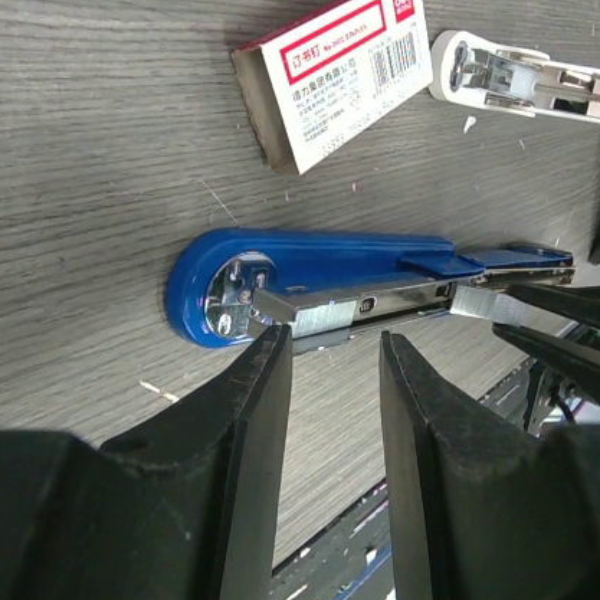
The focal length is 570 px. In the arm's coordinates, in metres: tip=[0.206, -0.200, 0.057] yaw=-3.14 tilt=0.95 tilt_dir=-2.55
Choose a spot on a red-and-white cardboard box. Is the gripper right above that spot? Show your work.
Red-and-white cardboard box: pixel (330, 74)
Spot straight below the gripper: (279, 314)
Offset right in the picture ~ 0.029 m
Offset up in the picture ~ 0.063 m
Picture right, in the arm's axes = (cos(yaw), sin(yaw)) = (cos(-3.14), sin(-3.14)) = (-1.000, -0.002)
Picture up, in the arm's axes = (-sin(yaw), cos(yaw)) = (0.002, -1.000)
Move = offset right * picture right + offset up * picture up = 0.029 * (-1.000, -0.002) + 0.063 * (0.002, -1.000) = (-0.029, -0.063) m
New position = tip + move = (0.206, -0.200) + (-0.029, -0.063) = (0.177, -0.263) m
Distance to move = sqrt((-0.029)**2 + (-0.063)**2) = 0.069 m
Lined up (within 0.02 m)? 0.069 >= 0.02, so no
